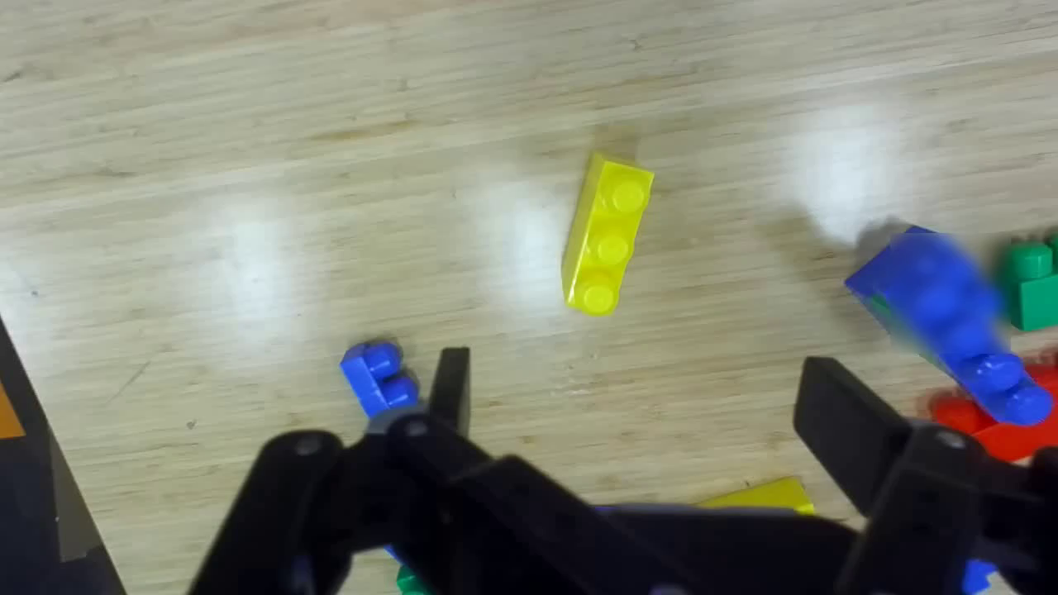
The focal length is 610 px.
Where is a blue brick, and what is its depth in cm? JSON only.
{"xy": [383, 387], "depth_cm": 47.4}
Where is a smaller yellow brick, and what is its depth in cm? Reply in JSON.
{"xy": [615, 192], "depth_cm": 35.2}
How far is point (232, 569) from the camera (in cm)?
8.0
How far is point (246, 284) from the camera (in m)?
0.48
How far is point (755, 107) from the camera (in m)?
0.42
